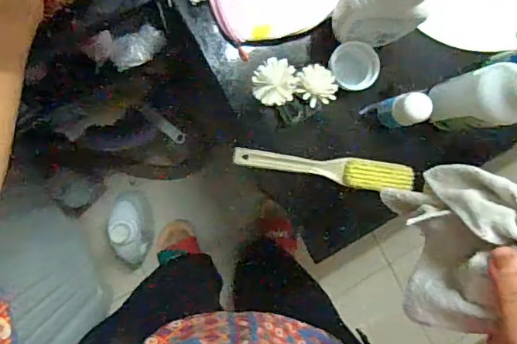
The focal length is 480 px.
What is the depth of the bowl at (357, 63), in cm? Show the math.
Edge pixels: (328, 66), (380, 66)
Real size ≈ 6.6 cm
Size in pixels = 380 - 328 = 52 px
Distance from the camera = focal length × real size / size in pixels = 480 × 6.6 / 52 = 60.9 cm
